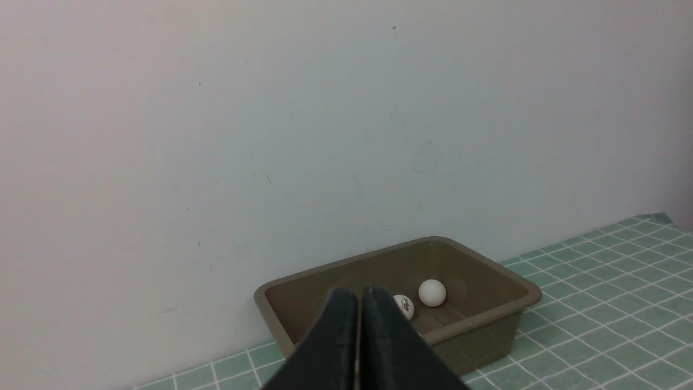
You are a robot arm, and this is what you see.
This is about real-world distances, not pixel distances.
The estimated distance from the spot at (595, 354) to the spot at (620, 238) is 36.8 centimetres.
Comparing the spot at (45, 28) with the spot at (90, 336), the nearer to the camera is the spot at (45, 28).
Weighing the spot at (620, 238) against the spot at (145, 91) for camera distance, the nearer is the spot at (145, 91).
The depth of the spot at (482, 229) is 82.1 centimetres.
